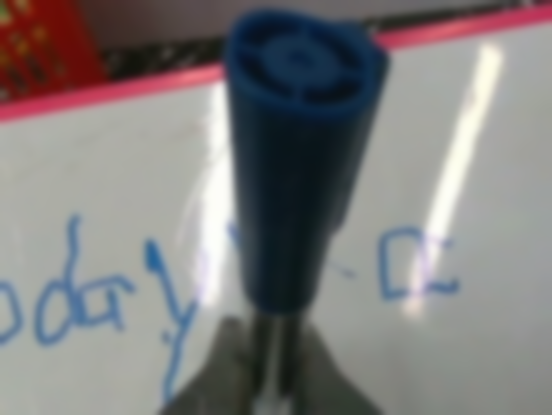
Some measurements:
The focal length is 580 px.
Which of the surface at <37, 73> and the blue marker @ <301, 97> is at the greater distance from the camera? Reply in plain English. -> The surface at <37, 73> is the more distant one.
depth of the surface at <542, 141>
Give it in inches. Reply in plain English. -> The surface at <542, 141> sits about 7.9 inches away.
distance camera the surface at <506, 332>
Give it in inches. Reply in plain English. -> That's 7.5 inches.
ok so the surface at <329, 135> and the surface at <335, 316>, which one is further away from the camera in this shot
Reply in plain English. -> The surface at <335, 316> is farther.
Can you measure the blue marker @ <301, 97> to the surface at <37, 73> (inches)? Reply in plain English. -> Just about 17.4 inches.
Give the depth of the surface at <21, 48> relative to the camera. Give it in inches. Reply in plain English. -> 16.6 inches, roughly.
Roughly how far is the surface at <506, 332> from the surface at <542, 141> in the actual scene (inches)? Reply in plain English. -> Best guess: 2.6 inches.
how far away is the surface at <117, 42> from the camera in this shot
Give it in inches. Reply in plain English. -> Its depth is about 28.7 inches.
